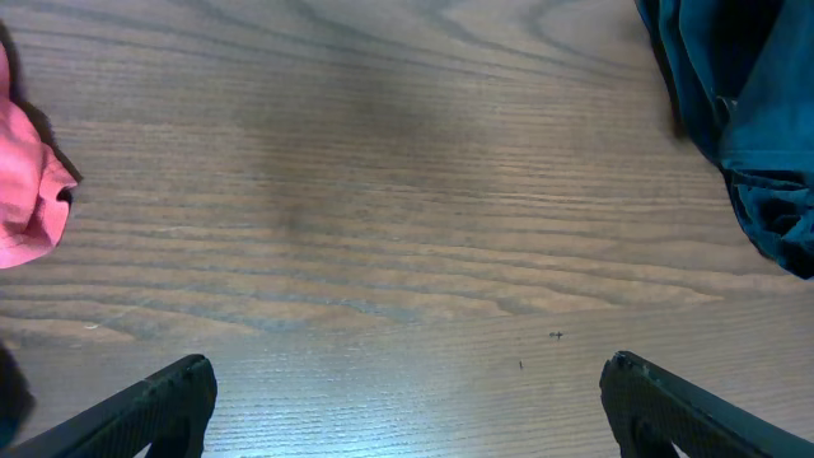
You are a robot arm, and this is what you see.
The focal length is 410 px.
Forward distance along the approach axis, fingertips to the blue garment at 733,45? Round it.

About 0.31 meters along the axis.

I need to point straight at the blue garment at 733,45. How much left/right, how much up/down? Round it.

Slide 0.27 meters right and 0.06 meters up.

